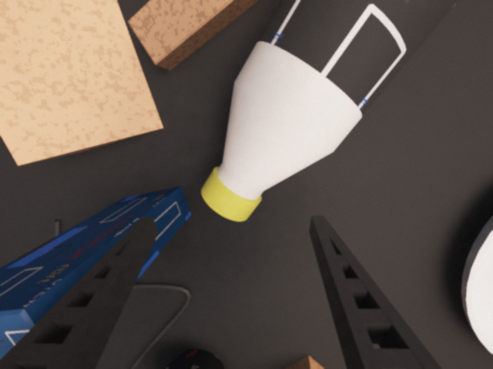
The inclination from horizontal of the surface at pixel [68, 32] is 31 degrees.
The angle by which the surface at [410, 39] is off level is 43 degrees.
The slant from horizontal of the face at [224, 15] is 90 degrees.
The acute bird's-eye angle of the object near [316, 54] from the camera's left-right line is 57 degrees.
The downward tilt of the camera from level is 70 degrees.
